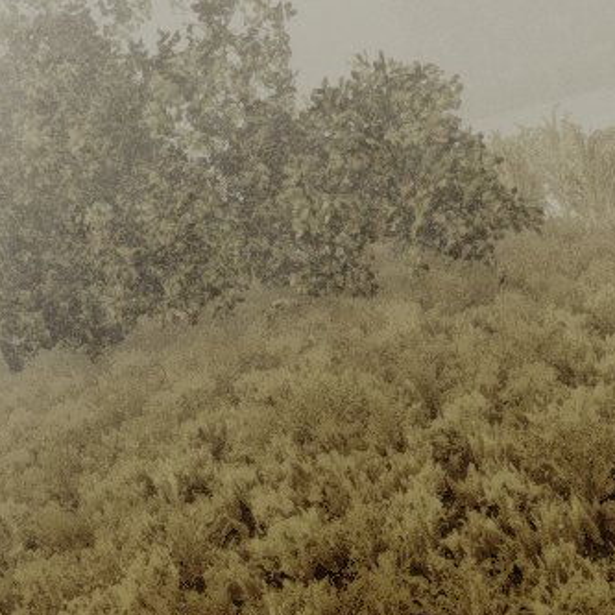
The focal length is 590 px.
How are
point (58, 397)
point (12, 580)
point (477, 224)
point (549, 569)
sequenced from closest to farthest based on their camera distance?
point (549, 569)
point (12, 580)
point (477, 224)
point (58, 397)

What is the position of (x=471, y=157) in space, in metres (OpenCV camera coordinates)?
(2.16, -1.98, 7.93)

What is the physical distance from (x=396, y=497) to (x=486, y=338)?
10.5ft

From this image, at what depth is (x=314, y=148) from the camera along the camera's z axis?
1019 centimetres

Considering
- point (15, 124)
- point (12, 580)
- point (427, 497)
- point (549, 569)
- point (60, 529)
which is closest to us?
point (549, 569)

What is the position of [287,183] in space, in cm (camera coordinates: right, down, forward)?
(-32, -185, 889)

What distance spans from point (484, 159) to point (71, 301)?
27.8ft

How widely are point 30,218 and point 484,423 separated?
29.1 feet

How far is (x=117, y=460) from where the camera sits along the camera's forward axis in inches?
269

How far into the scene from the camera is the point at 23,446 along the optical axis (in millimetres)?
8205

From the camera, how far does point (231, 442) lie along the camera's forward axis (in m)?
6.27

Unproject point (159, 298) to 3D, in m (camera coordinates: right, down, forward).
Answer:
(-2.51, -0.16, 9.92)

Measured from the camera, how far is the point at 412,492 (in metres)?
4.12

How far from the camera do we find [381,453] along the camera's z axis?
18.4 ft

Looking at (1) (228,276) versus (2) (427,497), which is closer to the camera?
(2) (427,497)

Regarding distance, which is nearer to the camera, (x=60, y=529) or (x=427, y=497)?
(x=427, y=497)

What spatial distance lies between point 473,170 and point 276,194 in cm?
297

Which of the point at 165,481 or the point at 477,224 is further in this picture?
the point at 477,224

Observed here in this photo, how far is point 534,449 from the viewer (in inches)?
160

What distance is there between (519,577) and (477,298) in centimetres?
473
